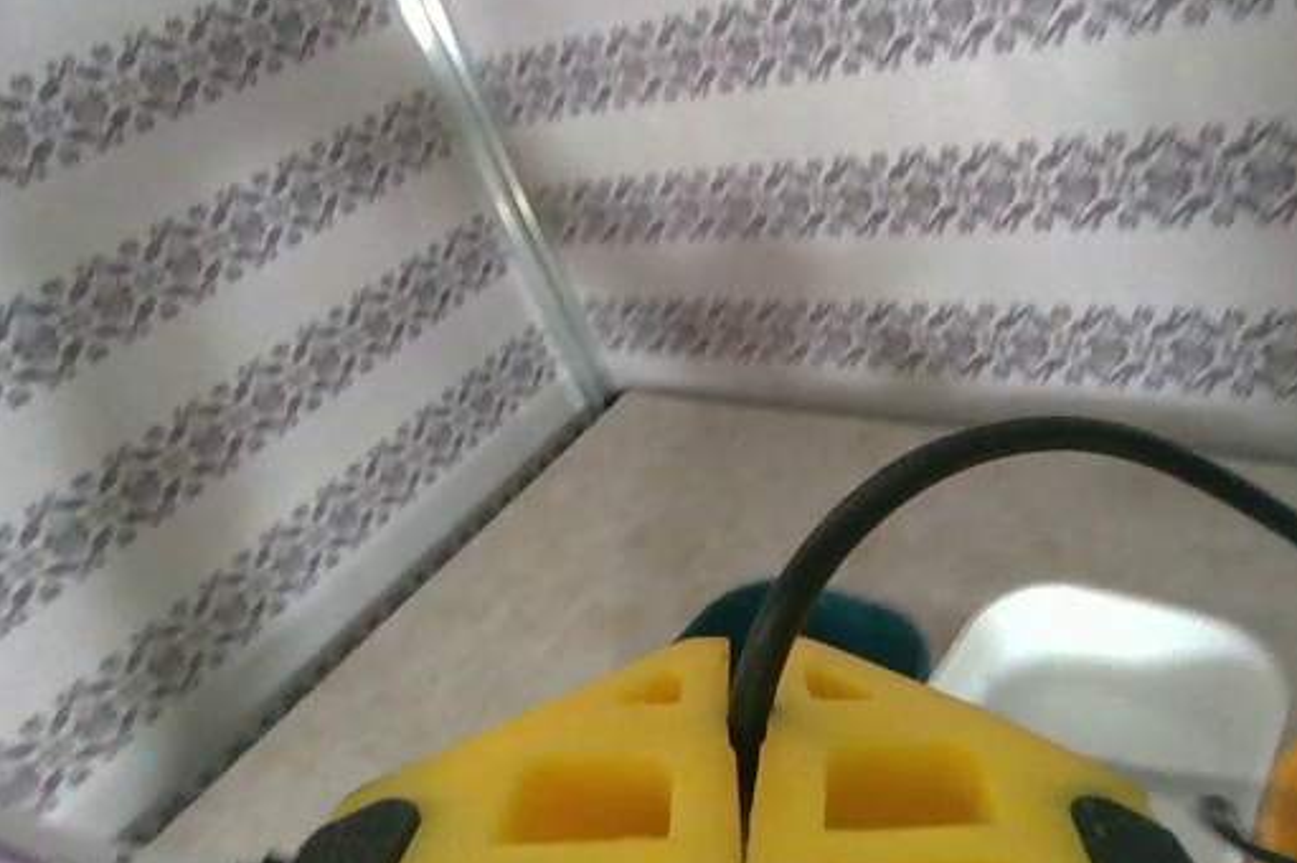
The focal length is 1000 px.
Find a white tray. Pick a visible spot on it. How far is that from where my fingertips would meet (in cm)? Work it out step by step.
Where the fingertips would meet: at (733, 692), depth ≈ 9.3 cm
White tray: at (1135, 684), depth ≈ 55.4 cm
Ahead = object depth - fingertip depth = 55.4 - 9.3 = 46.1 cm
Right of the fingertips ≈ 22.8 cm
Down from the fingertips ≈ 17.1 cm
Straight-line distance = sqrt(ahead^2 + right^2 + down^2) = sqrt(46.1^2 + 22.8^2 + 17.1^2) = 54.2 cm
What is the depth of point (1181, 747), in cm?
52.1
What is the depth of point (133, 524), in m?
0.772
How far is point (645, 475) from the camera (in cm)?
92.9
